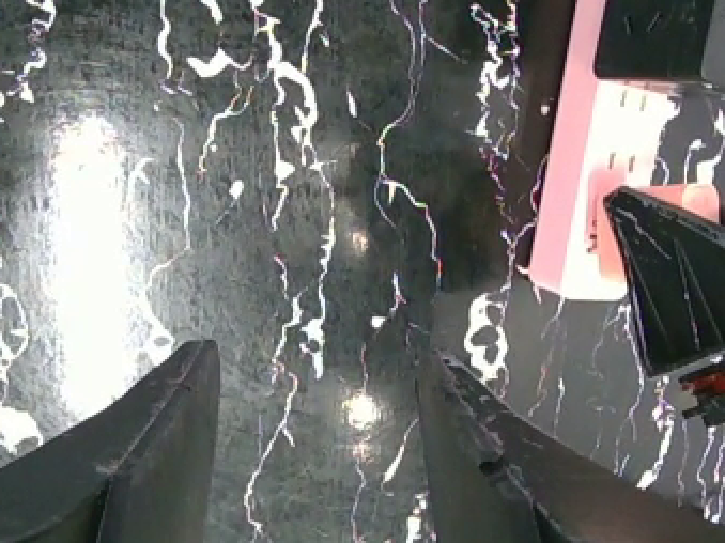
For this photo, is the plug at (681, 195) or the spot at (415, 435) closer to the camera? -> plug at (681, 195)
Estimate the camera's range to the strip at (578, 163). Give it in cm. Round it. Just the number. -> 37
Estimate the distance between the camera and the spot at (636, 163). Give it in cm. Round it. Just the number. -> 38
